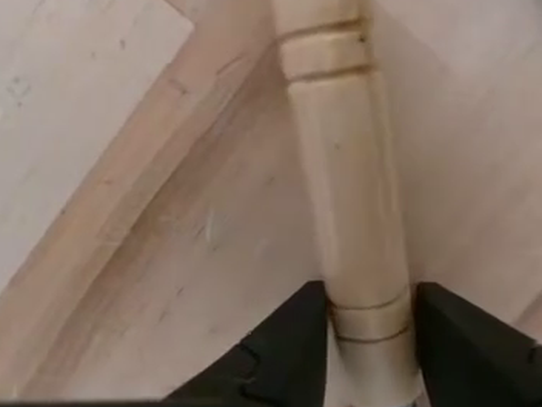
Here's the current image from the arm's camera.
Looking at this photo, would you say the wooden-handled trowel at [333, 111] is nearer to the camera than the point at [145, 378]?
yep
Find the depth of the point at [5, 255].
about 11 cm
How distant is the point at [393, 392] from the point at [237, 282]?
about 4 cm
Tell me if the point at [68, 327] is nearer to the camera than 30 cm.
yep
